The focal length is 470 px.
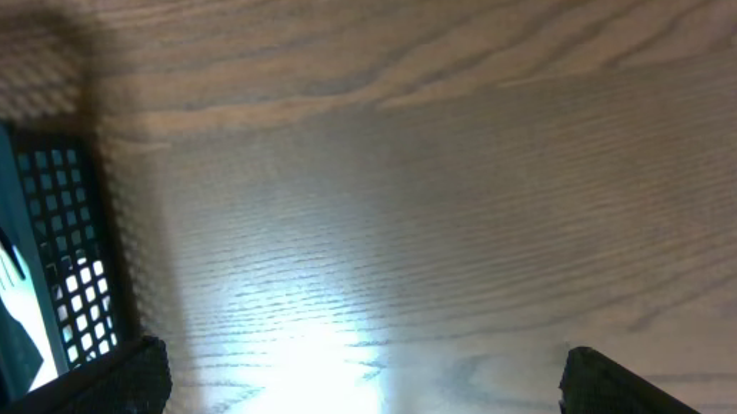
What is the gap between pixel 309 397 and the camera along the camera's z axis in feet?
1.11

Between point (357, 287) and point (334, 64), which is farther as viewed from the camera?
point (357, 287)

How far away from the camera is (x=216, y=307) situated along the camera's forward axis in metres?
0.33

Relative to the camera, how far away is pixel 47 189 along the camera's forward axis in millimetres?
255

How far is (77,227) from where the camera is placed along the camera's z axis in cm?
28.0

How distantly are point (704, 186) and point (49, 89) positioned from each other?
0.44 m

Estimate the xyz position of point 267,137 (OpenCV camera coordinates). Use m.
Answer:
(-0.066, -0.046, 0.305)

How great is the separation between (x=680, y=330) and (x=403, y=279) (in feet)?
0.64

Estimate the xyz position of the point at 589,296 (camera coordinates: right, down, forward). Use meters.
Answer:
(0.152, 0.061, 0.319)

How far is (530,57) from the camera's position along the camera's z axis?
0.958 feet

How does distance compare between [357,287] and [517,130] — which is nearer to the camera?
[517,130]

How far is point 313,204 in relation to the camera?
31.2cm

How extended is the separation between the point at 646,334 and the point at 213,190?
0.32 metres

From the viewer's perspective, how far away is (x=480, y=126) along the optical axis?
0.986 ft

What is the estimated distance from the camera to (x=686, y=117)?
297mm

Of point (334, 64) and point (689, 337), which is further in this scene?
point (689, 337)

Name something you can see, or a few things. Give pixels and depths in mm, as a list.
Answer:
- dark basket (73, 239): 275 mm

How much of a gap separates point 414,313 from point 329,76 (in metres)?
0.17
